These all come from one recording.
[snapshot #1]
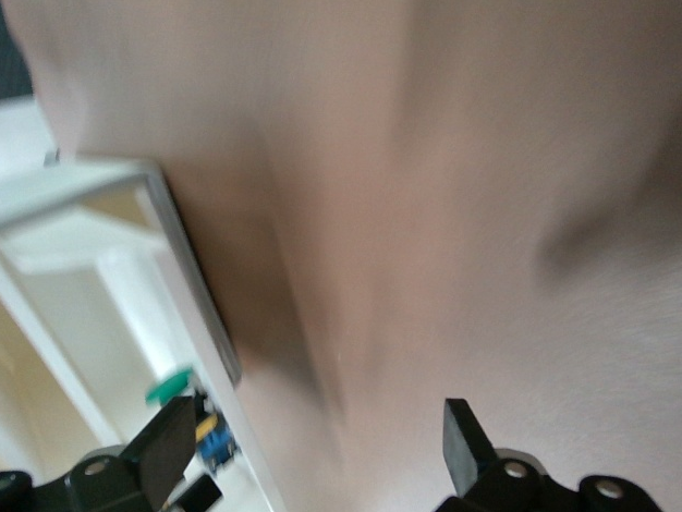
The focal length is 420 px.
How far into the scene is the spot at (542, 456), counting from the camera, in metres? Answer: 0.206
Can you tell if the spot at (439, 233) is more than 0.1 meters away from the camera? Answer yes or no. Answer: yes
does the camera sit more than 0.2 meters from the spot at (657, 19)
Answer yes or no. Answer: no
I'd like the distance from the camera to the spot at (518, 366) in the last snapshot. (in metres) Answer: 0.193
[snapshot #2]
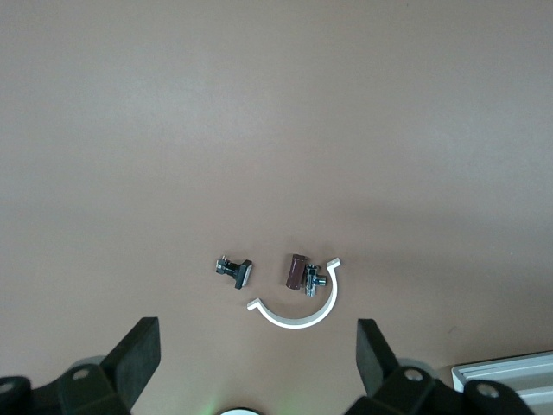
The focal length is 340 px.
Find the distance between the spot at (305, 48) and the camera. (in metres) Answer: 0.577
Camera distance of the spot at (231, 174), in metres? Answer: 0.623
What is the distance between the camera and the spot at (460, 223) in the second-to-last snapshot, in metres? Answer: 0.182
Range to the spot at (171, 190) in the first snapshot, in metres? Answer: 0.418
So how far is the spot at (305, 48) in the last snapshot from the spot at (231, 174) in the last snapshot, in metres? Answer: 0.256
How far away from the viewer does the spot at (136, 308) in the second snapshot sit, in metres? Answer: 0.680
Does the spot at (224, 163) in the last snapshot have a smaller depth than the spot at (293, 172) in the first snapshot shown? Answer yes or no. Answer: no
